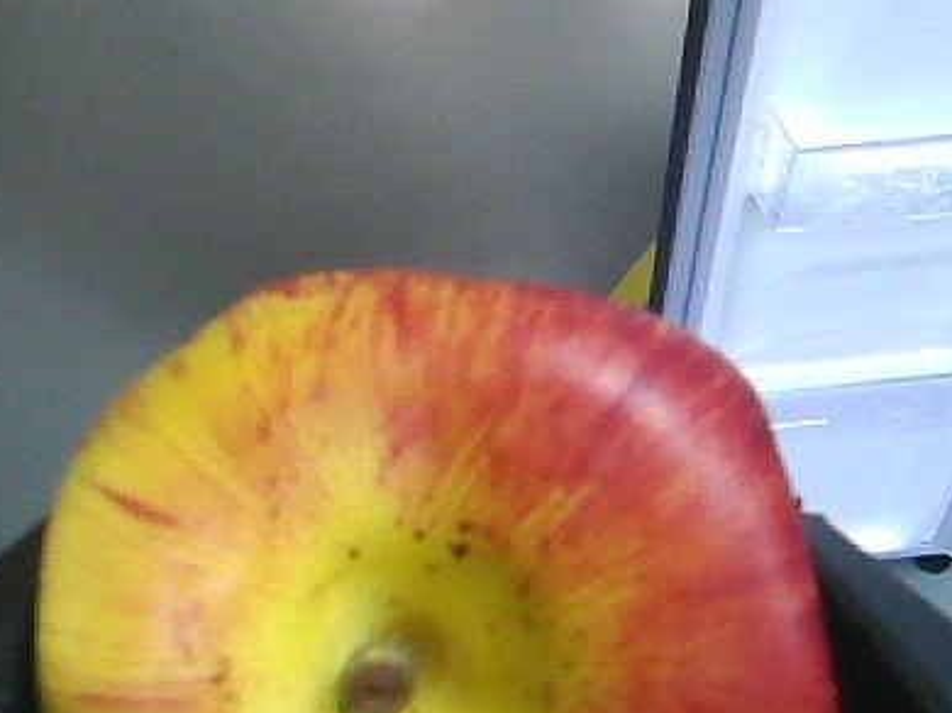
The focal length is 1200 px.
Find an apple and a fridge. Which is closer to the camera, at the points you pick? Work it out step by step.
Apple: at (433, 604), depth ~ 9.5 cm
Fridge: at (948, 201), depth ~ 89.9 cm
Comparison: 9.5 < 89.9
Closer: apple
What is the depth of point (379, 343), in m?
0.097
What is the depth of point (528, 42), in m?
2.233
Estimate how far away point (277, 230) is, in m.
1.905
